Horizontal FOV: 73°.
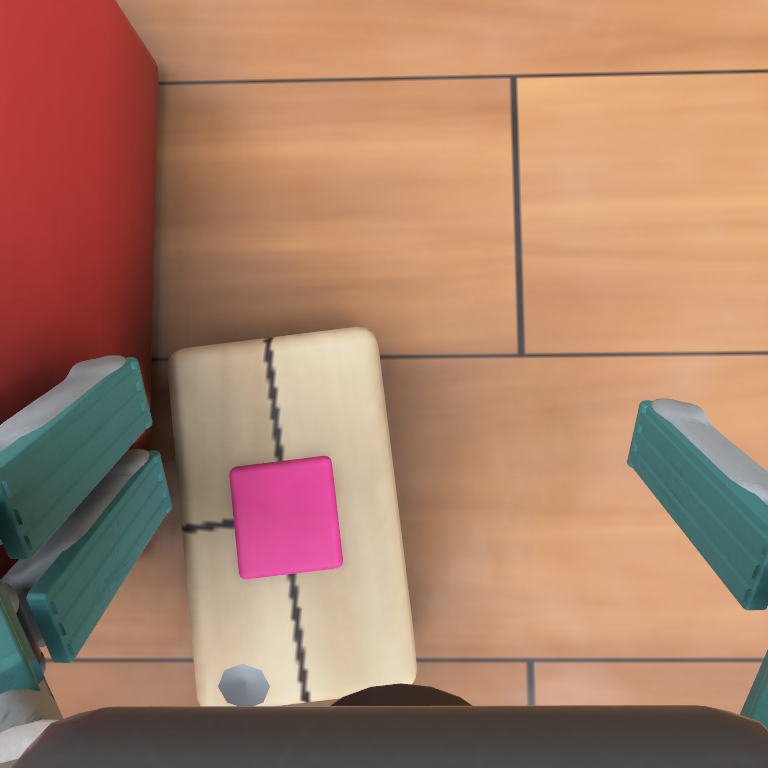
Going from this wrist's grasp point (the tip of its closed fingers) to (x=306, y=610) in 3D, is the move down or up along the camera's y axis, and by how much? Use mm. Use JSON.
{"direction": "down", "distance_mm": 47}

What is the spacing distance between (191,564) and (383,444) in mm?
61

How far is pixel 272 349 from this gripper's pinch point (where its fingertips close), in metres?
0.041

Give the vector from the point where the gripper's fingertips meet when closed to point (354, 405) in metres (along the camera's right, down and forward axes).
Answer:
(-0.010, -0.007, 0.010)

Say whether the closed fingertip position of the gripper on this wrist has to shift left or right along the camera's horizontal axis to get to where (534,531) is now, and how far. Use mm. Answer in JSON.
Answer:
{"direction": "right", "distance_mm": 48}

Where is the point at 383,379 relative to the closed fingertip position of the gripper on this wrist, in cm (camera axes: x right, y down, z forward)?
(-0.2, -1.4, 4.5)

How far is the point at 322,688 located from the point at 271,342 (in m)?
0.093

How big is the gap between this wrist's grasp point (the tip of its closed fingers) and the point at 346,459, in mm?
17

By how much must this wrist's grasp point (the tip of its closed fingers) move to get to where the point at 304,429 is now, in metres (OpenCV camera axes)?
(-0.024, 0.000, 0.009)

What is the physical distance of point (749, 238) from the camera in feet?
0.586

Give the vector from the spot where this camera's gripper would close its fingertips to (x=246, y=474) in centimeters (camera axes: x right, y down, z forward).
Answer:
(-3.9, 1.2, 0.7)

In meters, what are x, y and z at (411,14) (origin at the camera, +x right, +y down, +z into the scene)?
(0.010, -0.133, 0.187)

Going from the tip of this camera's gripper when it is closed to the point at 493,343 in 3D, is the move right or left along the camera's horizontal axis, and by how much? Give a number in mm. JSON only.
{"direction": "right", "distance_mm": 35}

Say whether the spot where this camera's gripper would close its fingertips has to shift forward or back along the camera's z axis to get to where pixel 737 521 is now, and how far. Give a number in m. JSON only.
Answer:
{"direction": "back", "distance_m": 0.040}

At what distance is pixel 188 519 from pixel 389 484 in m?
0.055

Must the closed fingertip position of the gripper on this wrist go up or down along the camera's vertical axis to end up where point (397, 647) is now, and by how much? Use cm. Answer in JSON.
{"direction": "down", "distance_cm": 5.7}

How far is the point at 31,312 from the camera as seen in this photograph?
0.117m

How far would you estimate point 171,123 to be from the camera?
7.31 inches

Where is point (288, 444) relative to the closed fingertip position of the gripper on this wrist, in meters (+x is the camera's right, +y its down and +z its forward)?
(-0.028, 0.004, 0.009)

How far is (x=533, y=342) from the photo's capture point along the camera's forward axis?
17.7cm
